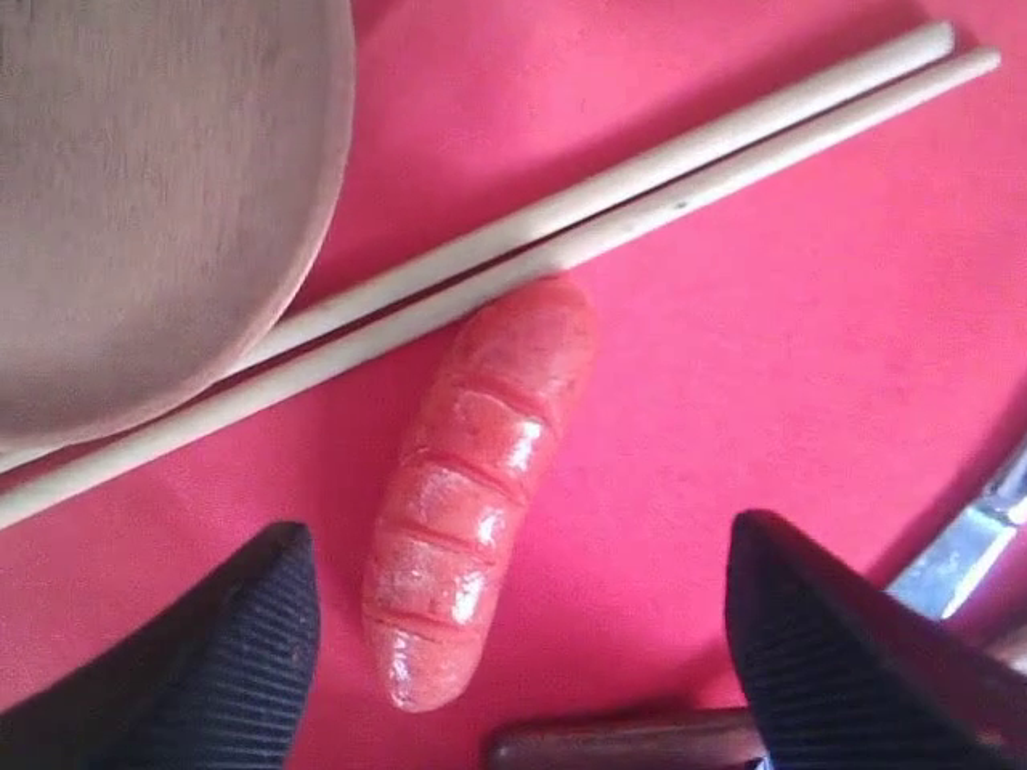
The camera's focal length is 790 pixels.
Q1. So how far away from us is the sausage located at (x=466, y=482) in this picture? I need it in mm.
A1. 149 mm

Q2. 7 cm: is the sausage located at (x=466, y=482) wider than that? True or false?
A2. false

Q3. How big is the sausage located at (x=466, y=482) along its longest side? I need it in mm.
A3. 88 mm

